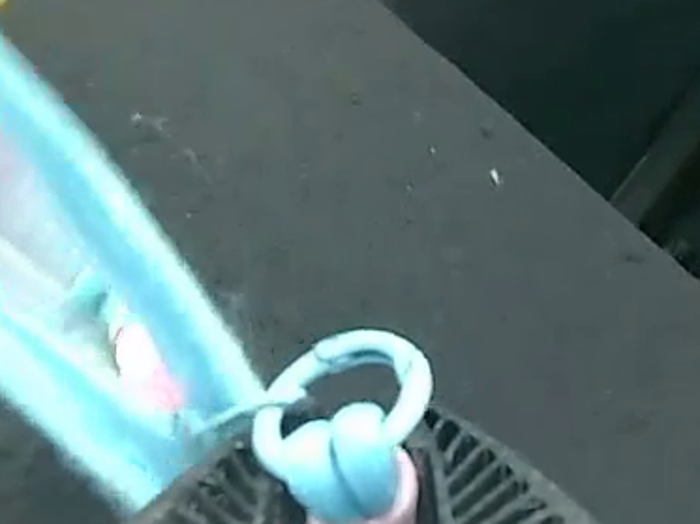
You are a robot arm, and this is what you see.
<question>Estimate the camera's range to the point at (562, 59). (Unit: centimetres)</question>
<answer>That's 74.0 cm.</answer>
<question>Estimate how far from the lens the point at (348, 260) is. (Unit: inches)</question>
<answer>Looks like 15.3 in.</answer>
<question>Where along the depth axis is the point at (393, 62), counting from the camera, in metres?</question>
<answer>Depth: 0.482 m.</answer>
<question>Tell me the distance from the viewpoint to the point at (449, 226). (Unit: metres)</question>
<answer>0.418 m or so.</answer>
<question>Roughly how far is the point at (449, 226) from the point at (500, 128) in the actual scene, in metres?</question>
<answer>approx 0.086 m</answer>
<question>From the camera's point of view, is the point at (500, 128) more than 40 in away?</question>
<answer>Nope.</answer>
